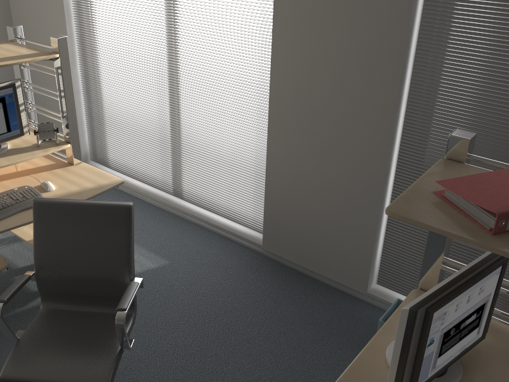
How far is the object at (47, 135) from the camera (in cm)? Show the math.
Edges: (34, 132), (58, 132)
True size ≈ 15.7 cm
Size in pixels = 58 − 34 = 24 px
Focal length ≈ 570 px
Depth = focal length × true size / size in pixels = 570 × 15.7 / 24 = 372.9 cm
